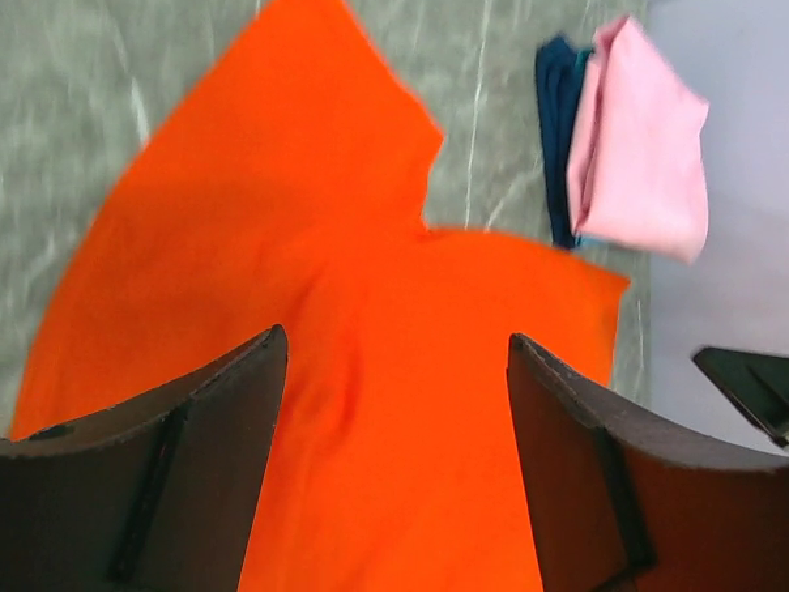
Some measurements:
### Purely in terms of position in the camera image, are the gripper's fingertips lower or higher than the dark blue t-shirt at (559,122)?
Lower.

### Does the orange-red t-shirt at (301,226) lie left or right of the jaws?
Left.

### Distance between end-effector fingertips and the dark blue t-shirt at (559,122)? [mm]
Roughly 414 millimeters.

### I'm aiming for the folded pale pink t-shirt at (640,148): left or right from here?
Right.

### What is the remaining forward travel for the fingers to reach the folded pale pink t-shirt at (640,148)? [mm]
Roughly 333 millimeters.

